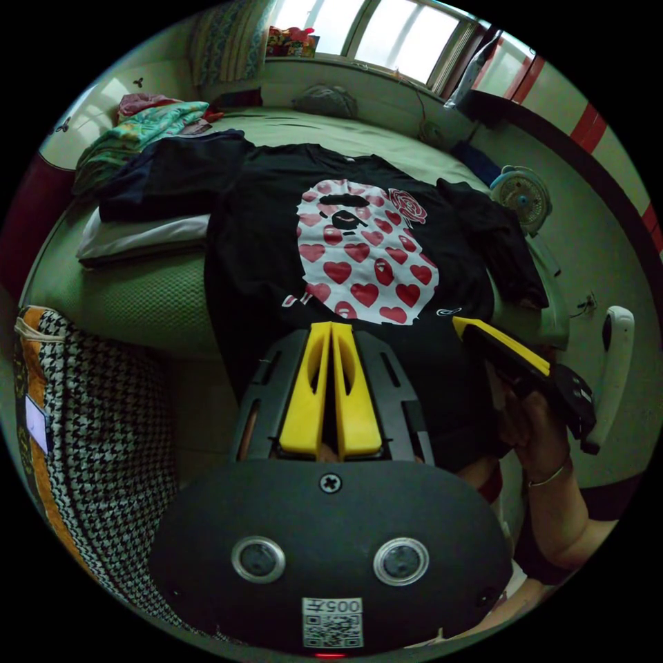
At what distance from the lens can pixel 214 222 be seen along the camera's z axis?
0.699 feet

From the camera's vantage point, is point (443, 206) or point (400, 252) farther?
point (443, 206)

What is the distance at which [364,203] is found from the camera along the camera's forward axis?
0.32m

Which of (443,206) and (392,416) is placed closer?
(392,416)

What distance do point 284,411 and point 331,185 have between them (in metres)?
0.42

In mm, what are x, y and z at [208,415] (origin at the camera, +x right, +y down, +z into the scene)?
(-403, 252, 515)

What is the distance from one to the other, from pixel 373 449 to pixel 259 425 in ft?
0.14

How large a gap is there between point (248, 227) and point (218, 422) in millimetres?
565

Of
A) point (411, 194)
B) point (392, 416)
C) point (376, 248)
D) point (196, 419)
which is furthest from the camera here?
point (196, 419)

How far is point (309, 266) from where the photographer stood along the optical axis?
0.26 meters

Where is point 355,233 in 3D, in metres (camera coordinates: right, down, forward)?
(0.034, -0.165, 0.285)

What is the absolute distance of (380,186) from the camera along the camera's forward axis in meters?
0.35

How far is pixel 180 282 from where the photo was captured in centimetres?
20.9

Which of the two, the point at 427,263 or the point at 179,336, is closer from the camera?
the point at 179,336

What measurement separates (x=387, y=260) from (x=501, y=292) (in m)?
0.28

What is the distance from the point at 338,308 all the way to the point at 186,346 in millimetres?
232

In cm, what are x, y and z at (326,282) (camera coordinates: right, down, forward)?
(-1.1, -7.1, 25.3)

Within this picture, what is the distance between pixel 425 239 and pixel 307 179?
10.32 inches

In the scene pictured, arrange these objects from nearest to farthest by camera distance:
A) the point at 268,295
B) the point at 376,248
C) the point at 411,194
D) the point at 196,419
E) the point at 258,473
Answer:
the point at 258,473, the point at 268,295, the point at 376,248, the point at 411,194, the point at 196,419

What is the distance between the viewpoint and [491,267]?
0.33 meters

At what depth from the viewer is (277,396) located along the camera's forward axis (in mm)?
76

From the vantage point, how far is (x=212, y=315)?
0.22 metres

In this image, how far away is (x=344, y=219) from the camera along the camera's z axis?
296 millimetres
